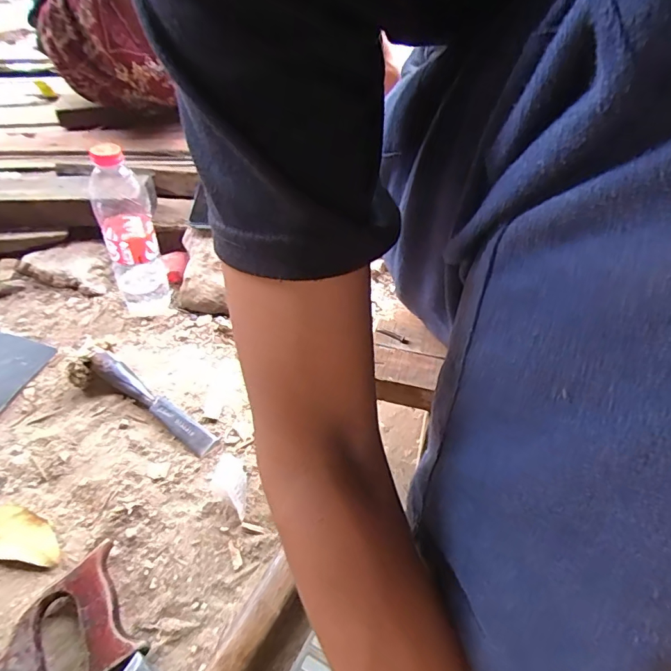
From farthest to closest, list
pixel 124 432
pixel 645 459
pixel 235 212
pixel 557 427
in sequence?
pixel 124 432 > pixel 235 212 > pixel 557 427 > pixel 645 459

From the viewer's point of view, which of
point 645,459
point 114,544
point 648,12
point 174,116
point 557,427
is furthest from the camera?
point 174,116

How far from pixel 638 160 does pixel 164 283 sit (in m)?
0.634

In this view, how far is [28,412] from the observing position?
21.05 inches

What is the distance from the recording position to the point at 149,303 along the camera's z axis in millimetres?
657

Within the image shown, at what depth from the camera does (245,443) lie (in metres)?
0.497

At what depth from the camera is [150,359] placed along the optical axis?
58.3cm

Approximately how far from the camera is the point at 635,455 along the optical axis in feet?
0.400

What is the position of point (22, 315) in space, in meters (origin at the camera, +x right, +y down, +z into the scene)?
(-0.435, -0.028, 0.644)

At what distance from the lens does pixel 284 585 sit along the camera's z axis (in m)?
0.379

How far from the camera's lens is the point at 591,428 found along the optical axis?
0.132m

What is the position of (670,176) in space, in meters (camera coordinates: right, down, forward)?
(0.068, -0.033, 0.095)

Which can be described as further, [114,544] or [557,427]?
[114,544]

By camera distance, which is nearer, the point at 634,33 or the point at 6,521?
the point at 634,33

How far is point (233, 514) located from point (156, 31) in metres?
0.401

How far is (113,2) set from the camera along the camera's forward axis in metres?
0.693

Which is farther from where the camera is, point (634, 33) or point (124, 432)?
point (124, 432)

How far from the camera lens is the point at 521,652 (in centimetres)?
18.3

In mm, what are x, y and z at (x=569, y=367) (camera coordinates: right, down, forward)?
(66, 9, 132)

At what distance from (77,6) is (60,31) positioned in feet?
0.181

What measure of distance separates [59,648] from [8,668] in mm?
36

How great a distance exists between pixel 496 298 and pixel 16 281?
73.3 cm

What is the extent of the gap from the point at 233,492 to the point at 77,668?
0.177m
